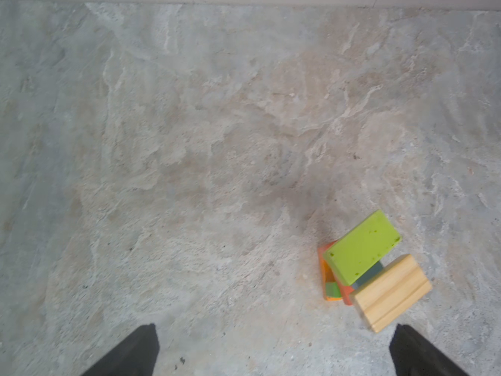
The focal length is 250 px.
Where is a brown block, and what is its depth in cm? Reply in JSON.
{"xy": [389, 294], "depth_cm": 19.7}
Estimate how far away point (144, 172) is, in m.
0.331
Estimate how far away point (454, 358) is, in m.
0.299
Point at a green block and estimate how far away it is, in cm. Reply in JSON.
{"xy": [370, 241], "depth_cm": 20.8}
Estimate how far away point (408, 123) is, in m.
0.390
